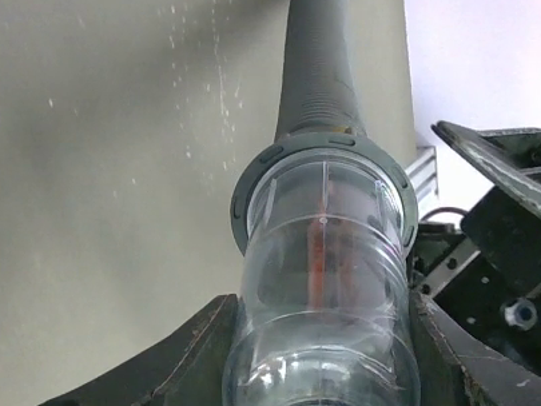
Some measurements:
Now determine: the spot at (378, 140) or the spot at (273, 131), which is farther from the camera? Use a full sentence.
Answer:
For the spot at (378, 140) versus the spot at (273, 131), the deeper object is the spot at (378, 140).
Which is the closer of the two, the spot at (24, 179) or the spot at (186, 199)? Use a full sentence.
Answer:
Between the spot at (24, 179) and the spot at (186, 199), the one that comes first in depth is the spot at (24, 179).
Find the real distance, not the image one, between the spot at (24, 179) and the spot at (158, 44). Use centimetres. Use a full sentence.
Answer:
Measured point to point, the spot at (24, 179) and the spot at (158, 44) are 13.6 centimeters apart.
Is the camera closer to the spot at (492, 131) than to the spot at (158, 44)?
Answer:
Yes.
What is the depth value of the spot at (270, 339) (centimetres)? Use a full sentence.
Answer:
The picture puts the spot at (270, 339) at a depth of 11.3 centimeters.
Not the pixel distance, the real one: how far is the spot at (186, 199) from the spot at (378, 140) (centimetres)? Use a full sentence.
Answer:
The real-world distance between the spot at (186, 199) and the spot at (378, 140) is approximately 35.1 centimeters.
